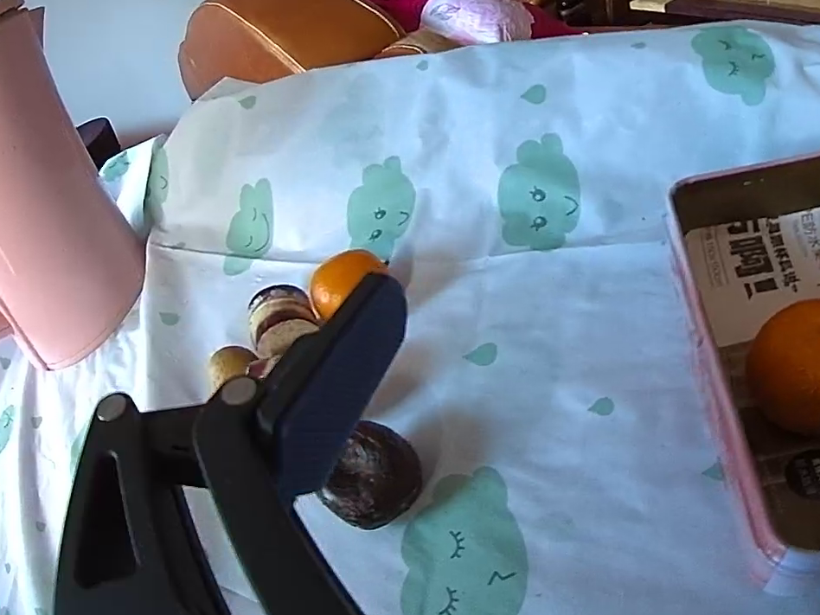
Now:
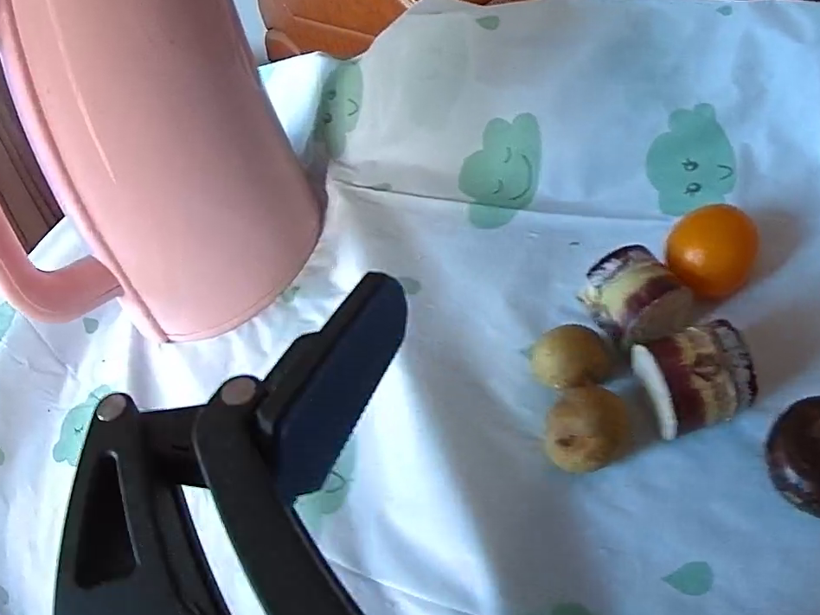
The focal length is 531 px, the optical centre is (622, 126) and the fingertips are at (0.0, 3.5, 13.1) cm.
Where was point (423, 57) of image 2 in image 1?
[205, 137]
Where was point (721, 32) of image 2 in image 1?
[415, 87]
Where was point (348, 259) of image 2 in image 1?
[143, 302]
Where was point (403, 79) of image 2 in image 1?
[192, 156]
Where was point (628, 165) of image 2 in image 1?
[333, 217]
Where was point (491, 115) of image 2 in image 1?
[244, 181]
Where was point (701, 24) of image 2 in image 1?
[400, 83]
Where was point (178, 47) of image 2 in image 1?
[24, 152]
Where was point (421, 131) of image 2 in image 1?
[204, 197]
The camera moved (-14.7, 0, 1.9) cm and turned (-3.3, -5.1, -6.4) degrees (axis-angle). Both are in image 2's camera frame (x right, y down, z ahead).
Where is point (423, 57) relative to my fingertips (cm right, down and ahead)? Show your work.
In image 1: (205, 137)
Lens distortion: too large to triangulate
Depth ≈ 28.5 cm
Right of the camera ≈ -11.3 cm
Down from the camera ≈ -3.9 cm
From the fingertips = (right, down, depth) - fingertips = (-11.3, -3.9, 28.5) - (0.0, 3.5, 13.1) = (-11.3, -7.4, 15.4) cm
If I closed now, would that point be between the fingertips? no
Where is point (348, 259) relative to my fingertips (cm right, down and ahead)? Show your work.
In image 1: (143, 302)
Lens distortion: too large to triangulate
Depth ≈ 21.0 cm
Right of the camera ≈ -12.3 cm
Down from the camera ≈ 6.0 cm
From the fingertips = (right, down, depth) - fingertips = (-12.3, 6.0, 21.0) - (0.0, 3.5, 13.1) = (-12.3, 2.5, 7.9) cm
If I closed now, would that point be between the fingertips? no
